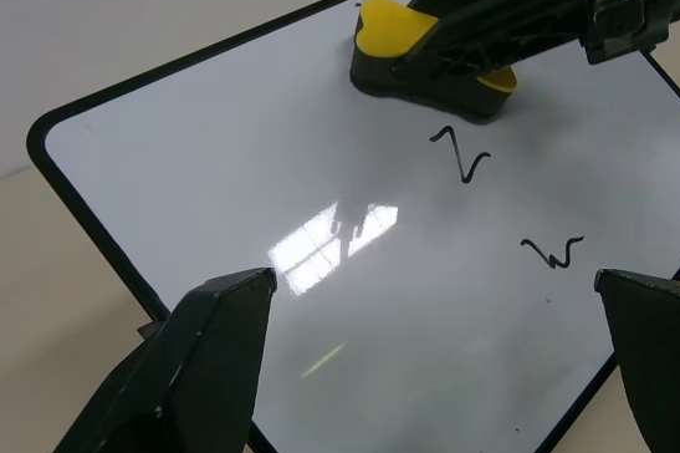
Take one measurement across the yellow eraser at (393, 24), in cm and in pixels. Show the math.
Physical size ≈ 2.3 cm
Endpoints: (380, 58), (402, 5)
Size in pixels = √((402 - 380)² + (58 - 5)²) = 57 px
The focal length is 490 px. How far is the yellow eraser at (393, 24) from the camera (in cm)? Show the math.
Distance from the camera = focal length × physical size / size in pixels = 490 × 2.3 / 57 = 19.8 cm
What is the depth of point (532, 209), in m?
0.21
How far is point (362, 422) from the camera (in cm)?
15.4
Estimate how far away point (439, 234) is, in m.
0.19
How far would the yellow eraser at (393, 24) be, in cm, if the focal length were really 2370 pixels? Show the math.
Distance from the camera = focal length × physical size / size in pixels = 2370 × 2.3 / 57 = 95.6 cm
